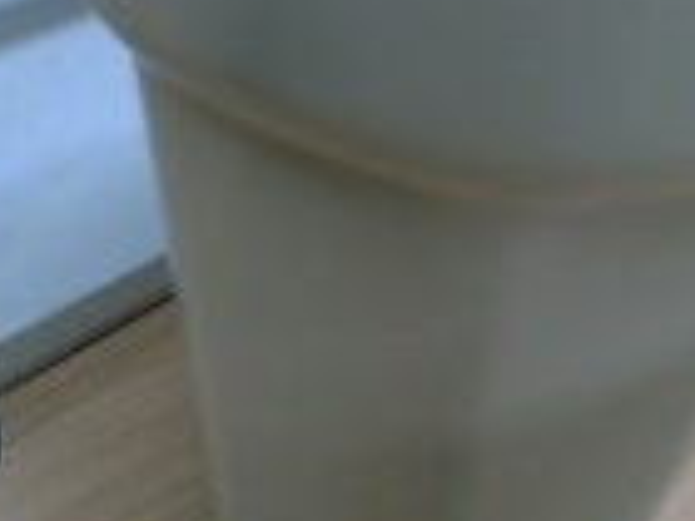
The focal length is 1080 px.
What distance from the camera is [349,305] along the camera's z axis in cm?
10.5

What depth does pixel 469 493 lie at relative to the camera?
124 millimetres

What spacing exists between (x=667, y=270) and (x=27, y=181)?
0.518 feet

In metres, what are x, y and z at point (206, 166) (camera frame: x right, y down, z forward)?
(-0.013, -0.009, 0.104)

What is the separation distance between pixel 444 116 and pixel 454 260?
0.018 m

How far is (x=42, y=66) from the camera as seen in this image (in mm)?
254

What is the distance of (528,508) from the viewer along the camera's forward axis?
5.04 inches

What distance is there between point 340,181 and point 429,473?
0.043 m

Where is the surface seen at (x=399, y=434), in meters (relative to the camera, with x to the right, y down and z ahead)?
(0.006, 0.019, 0.118)

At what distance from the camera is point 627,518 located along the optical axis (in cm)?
14.2

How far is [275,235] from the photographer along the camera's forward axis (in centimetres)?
10.4

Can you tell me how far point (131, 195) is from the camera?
0.224m

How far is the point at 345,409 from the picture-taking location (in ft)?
0.387

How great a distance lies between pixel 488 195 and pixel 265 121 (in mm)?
20

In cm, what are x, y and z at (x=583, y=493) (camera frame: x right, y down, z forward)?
(2.9, 2.8, 12.9)

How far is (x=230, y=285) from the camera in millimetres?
114
